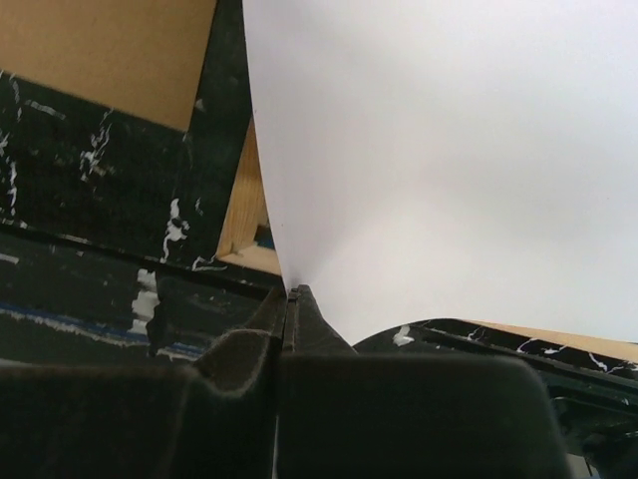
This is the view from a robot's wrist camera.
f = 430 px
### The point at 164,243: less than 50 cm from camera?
yes

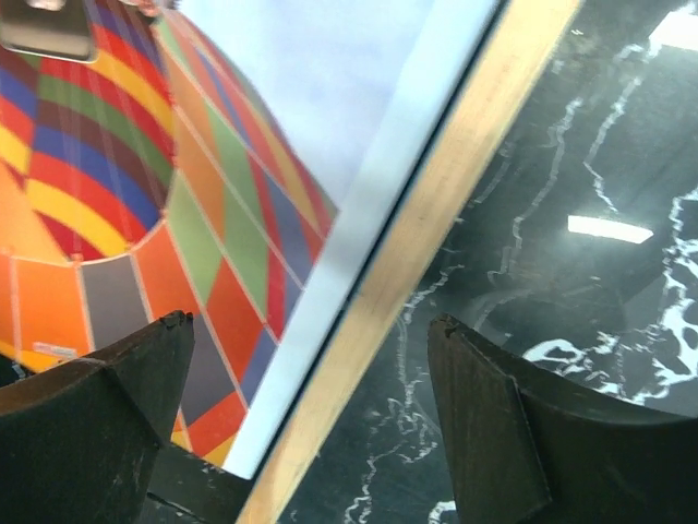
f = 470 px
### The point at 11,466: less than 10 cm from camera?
yes

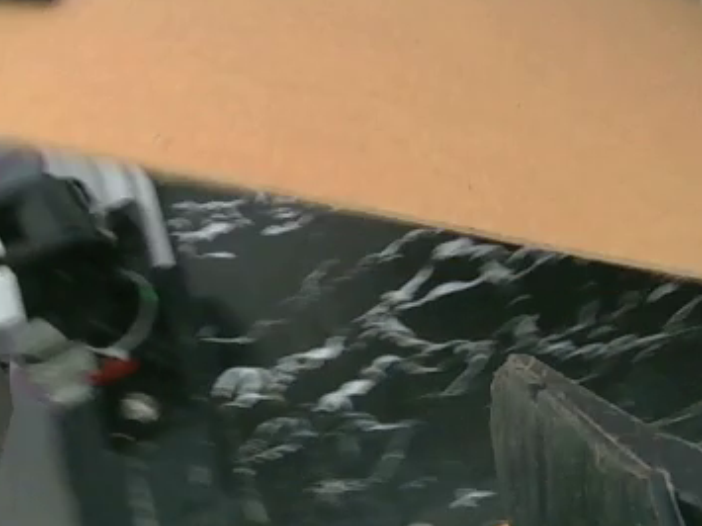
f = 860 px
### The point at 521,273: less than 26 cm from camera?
no

